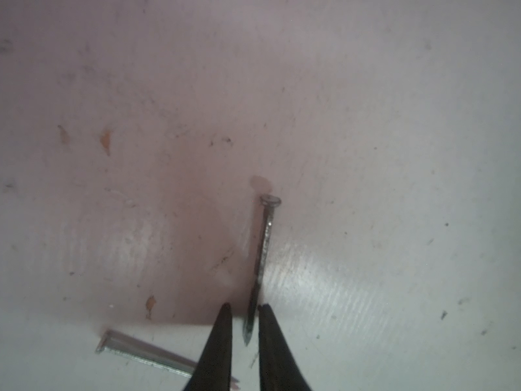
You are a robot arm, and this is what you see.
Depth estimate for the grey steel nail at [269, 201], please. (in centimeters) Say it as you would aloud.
Nine centimetres.

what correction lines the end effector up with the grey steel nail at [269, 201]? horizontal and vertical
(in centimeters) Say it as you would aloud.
One centimetre to the right, five centimetres up.

